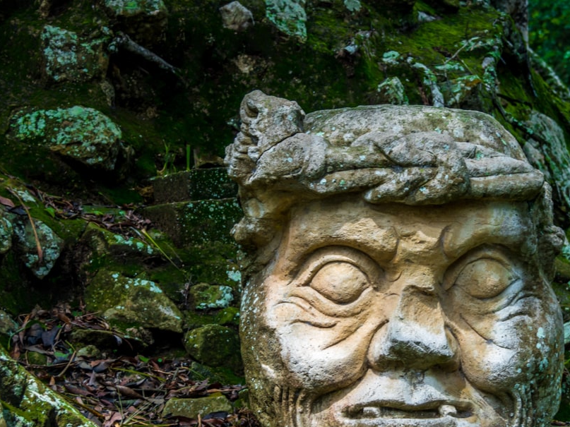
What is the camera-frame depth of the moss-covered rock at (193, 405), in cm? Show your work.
Opposite edges: (162, 410), (232, 405)
Real size parallel to the image plane ~ 34.7 cm
Apparent size = sqrt((232 - 162)**2 + (410 - 405)**2) = 70 px
Focal length ~ 950 px
Depth = focal length * real size / apparent size = 950 * 34.7 / 70 = 470.9 cm
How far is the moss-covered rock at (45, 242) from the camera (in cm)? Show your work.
Opposite edges: (13, 220), (56, 261)
Real size parallel to the image plane ~ 33.5 cm
Apparent size = sqrt((56 - 13)**2 + (261 - 220)**2) = 59 px
Depth = focal length * real size / apparent size = 950 * 33.5 / 59 = 539.4 cm
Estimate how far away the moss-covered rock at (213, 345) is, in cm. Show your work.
Opposite edges: (184, 346), (240, 346)
Real size parallel to the image plane ~ 31.0 cm
Apparent size = 240 - 184 = 56 px
Depth = focal length * real size / apparent size = 950 * 31.0 / 56 = 525.9 cm
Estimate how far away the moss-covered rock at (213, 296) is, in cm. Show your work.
Opposite edges: (187, 296), (234, 296)
Real size parallel to the image plane ~ 27.7 cm
Apparent size = 234 - 187 = 47 px
Depth = focal length * real size / apparent size = 950 * 27.7 / 47 = 559.9 cm
